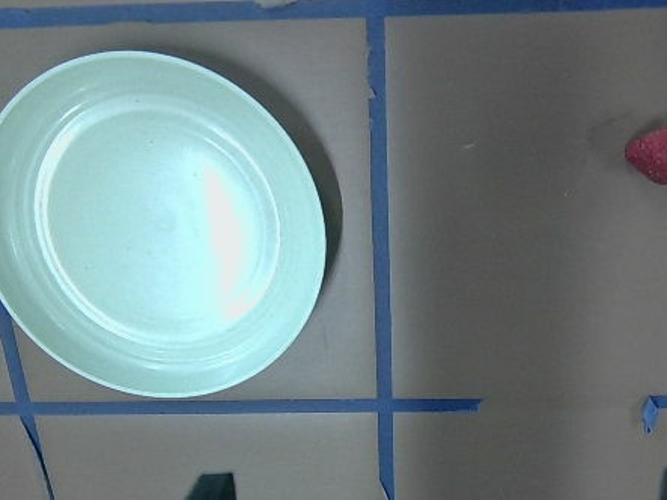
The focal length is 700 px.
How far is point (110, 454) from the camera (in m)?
0.478
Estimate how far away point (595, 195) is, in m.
0.405
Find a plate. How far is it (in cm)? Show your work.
Position in the image: (148, 217)
Endpoints: (18, 94), (279, 355)
Size in pixels = sqrt((279 - 18)^2 + (355 - 94)^2) = 369 px
Real size ≈ 19.7 cm
Distance from the camera = focal length * real size / size in pixels = 700 * 19.7 / 369 = 37.4 cm
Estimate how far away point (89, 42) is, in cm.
38.2
